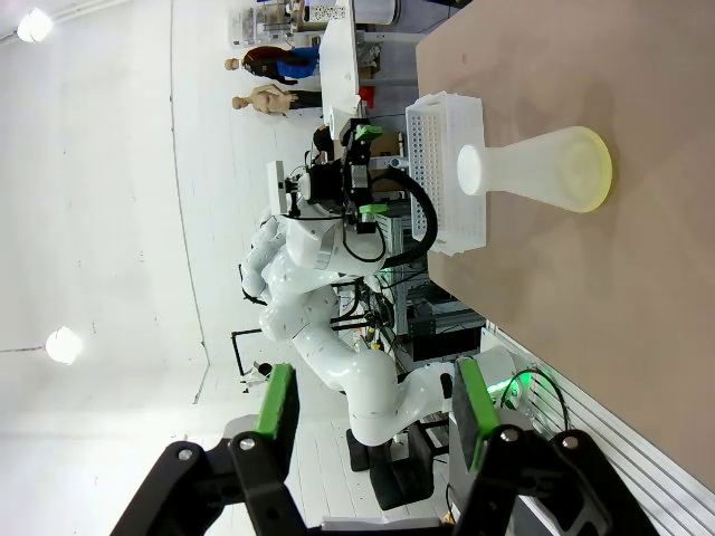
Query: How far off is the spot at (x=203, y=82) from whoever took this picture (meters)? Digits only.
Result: 4.009
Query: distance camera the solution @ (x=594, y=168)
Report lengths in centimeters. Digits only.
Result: 39.3
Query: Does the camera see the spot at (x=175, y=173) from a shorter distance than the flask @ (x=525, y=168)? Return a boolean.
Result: False
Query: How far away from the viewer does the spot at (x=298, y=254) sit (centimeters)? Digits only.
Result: 63.2
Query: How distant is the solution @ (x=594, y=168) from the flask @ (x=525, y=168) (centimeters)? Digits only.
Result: 9.7
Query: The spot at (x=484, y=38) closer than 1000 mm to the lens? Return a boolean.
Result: True
